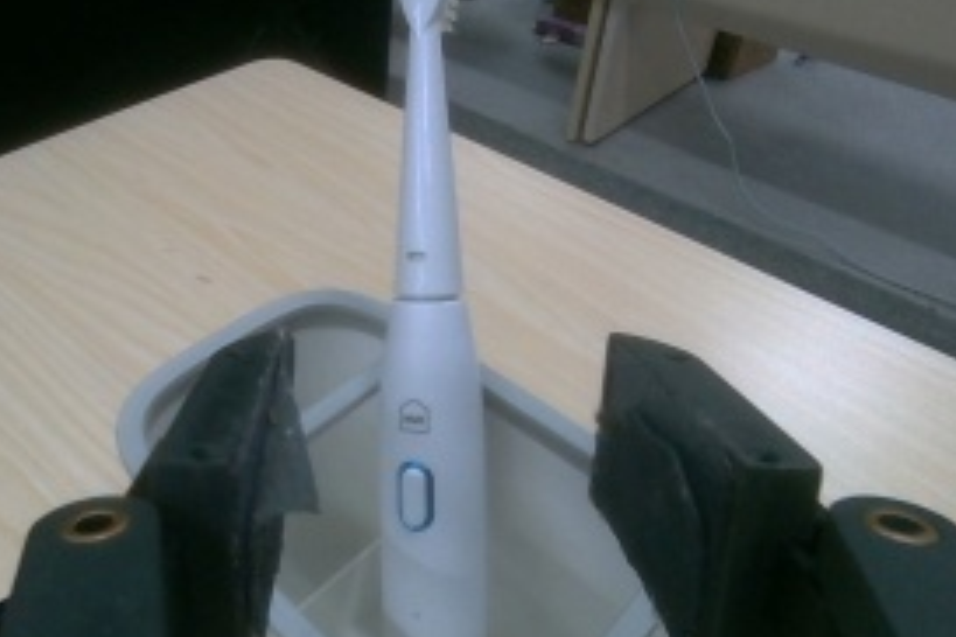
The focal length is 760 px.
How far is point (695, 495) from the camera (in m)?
0.078
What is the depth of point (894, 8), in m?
1.291
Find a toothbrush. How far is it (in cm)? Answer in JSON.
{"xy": [432, 498], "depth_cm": 16.6}
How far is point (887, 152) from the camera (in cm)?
181.4
